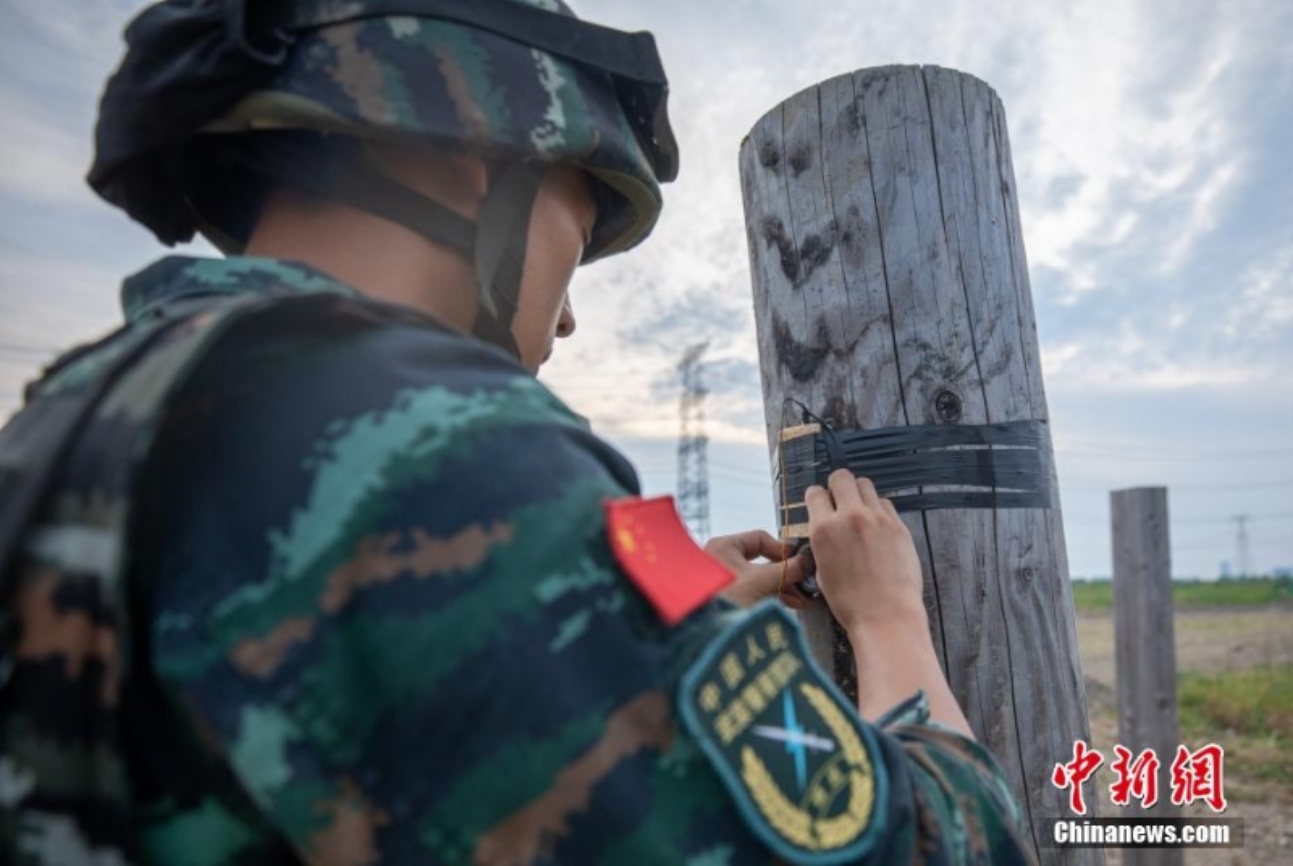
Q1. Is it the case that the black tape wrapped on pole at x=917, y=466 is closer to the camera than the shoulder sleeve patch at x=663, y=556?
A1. No.

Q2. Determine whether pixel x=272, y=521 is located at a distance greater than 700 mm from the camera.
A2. No.

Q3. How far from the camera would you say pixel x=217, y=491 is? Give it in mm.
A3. 483 mm.

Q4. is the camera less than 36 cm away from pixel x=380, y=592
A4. No.

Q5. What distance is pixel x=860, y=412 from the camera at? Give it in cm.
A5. 102 cm.

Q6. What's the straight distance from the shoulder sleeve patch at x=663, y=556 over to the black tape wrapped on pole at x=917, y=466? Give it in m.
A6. 0.53 m.

